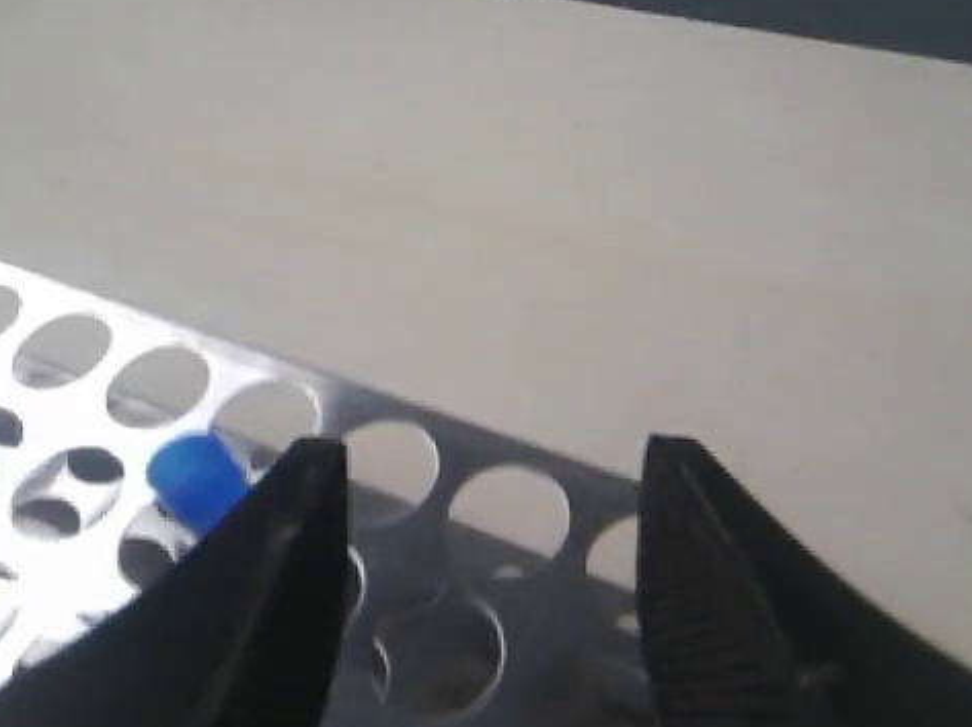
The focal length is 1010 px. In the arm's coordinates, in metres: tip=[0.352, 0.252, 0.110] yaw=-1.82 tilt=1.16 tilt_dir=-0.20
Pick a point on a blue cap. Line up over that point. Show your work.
Blue cap: at (198, 479)
Going straight down, the gripper lands at: (523, 674)
Gap right in the picture ≈ -0.043 m
Gap up in the picture ≈ 0.014 m
Picture right, in the arm's axes = (cos(yaw), sin(yaw)) = (cos(-1.82), sin(-1.82)) = (-0.247, -0.969)
Picture up, in the arm's axes = (-sin(yaw), cos(yaw)) = (0.969, -0.247)
Move = gap right × picture right + gap up × picture up = -0.043 × (-0.247, -0.969) + 0.014 × (0.969, -0.247) = (0.024, 0.038) m
Target = tip + move = (0.352, 0.252) + (0.024, 0.038) = (0.376, 0.290) m
Length of the move = √(0.024² + 0.038²) = 0.045 m
Lined up already (within 0.02 m)? 0.045 ≥ 0.02, so no
